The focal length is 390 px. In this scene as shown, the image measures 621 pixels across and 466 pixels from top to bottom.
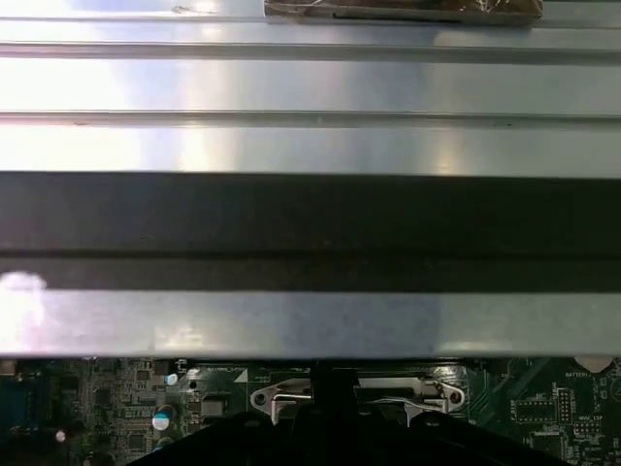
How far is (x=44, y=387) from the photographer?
0.183 m

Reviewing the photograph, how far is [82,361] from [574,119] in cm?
30.2

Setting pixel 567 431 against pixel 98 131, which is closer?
pixel 567 431

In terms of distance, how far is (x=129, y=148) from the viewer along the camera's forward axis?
21.8 cm

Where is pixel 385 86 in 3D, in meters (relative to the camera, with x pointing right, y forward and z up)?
(0.044, 0.224, 0.088)

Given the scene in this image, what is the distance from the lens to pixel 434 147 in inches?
8.74

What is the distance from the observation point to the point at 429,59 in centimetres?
22.6

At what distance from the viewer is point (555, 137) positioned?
224mm

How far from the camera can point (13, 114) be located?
217 mm

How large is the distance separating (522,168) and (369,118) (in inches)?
3.70

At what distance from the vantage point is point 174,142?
8.64 inches

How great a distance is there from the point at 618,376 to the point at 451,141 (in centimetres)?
14.9

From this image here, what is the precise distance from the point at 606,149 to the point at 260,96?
207mm

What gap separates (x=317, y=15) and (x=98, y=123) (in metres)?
0.142

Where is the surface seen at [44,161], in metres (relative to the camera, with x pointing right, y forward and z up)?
(-0.151, 0.215, 0.043)

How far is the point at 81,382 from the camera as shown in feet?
0.605

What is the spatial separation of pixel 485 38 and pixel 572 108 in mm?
66

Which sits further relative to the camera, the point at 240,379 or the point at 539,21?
the point at 539,21

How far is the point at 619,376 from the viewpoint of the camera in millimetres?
192

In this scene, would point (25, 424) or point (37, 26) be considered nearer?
point (25, 424)

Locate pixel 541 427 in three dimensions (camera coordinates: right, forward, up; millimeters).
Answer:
(115, 189, -95)
